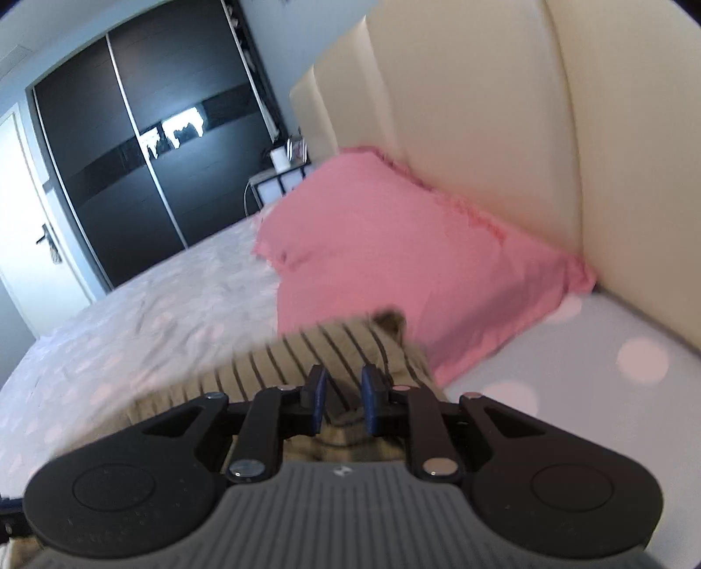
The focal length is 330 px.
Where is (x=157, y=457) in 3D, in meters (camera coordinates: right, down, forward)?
(-0.039, 0.033, 0.053)

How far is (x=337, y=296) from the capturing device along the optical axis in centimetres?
41.9

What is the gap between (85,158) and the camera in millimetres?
1637

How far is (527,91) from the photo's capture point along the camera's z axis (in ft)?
0.981

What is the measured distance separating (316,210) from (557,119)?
461 mm

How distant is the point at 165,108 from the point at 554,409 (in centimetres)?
248.7

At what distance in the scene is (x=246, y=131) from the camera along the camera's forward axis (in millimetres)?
1986

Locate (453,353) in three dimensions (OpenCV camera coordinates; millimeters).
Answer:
(116, 64, 346)

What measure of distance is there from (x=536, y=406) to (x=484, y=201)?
34.3 centimetres

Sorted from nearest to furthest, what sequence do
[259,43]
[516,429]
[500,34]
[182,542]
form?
1. [182,542]
2. [516,429]
3. [500,34]
4. [259,43]

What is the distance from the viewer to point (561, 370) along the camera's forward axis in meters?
0.308

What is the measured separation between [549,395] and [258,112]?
231.3cm

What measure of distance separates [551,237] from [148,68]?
251.4 centimetres

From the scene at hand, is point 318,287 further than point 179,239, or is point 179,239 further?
point 179,239

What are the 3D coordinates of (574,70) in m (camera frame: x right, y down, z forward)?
(0.238, -0.238, 0.222)

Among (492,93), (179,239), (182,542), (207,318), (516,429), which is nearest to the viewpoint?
(182,542)

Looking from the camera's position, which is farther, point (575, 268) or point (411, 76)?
point (411, 76)

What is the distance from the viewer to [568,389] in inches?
11.17

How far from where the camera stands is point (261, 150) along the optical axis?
2.068 metres

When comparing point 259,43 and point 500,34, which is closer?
point 500,34

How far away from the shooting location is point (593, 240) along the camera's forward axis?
326 mm

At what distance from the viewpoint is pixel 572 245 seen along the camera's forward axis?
1.187ft

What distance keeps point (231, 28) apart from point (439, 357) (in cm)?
250.3
